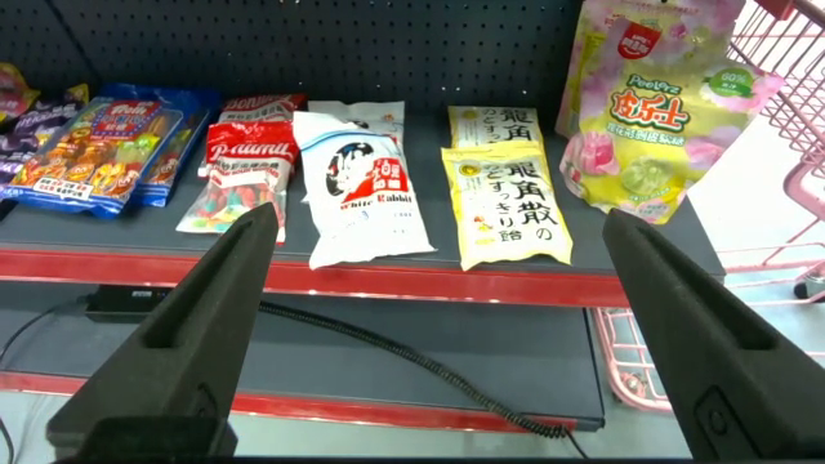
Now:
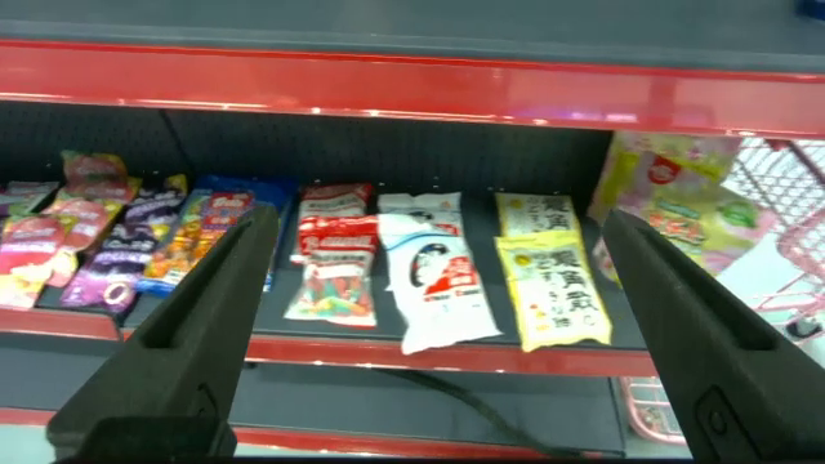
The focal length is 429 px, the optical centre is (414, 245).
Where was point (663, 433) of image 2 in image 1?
[649, 398]
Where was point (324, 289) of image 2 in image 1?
[227, 200]
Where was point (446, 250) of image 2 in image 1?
[371, 150]
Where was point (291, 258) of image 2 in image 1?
[199, 173]
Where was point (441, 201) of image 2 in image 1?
[383, 114]
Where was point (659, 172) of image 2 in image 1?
[632, 45]
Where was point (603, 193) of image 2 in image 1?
[571, 96]
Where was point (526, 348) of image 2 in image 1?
[465, 266]
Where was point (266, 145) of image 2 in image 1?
[176, 44]
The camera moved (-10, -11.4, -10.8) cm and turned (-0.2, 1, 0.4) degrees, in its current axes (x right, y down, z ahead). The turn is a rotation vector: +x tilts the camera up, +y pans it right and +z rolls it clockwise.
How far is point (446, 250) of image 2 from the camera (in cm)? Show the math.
Match in image 1: (371, 150)
Lens distortion: small
With the camera's turn undone = (371, 150) rotated by (0.2, -1, -0.4) degrees = (363, 149)
Shift in y = 149 - 250 = -101 px
Pixels from centre = 149 - 245 = -96 px
Depth = (focal length * move down - pixels from centre * move ahead) / shift = (429 * (-11.4) - (-96) * (-10.8)) / (-101) = (-4890.6 - 1036.8) / (-101) = -5927.4 / (-101) = 58.7 cm
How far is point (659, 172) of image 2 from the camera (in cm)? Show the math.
Match in image 1: (632, 45)
Lens distortion: small
With the camera's turn undone = (632, 45) rotated by (0.2, -1, -0.4) degrees = (622, 43)
Shift in y = 43 - 172 = -129 px
Pixels from centre = 43 - 245 = -202 px
Depth = (focal length * move down - pixels from centre * move ahead) / shift = (429 * (-11.4) - (-202) * (-10.8)) / (-129) = (-4890.6 - 2181.6) / (-129) = -7072.2 / (-129) = 54.8 cm
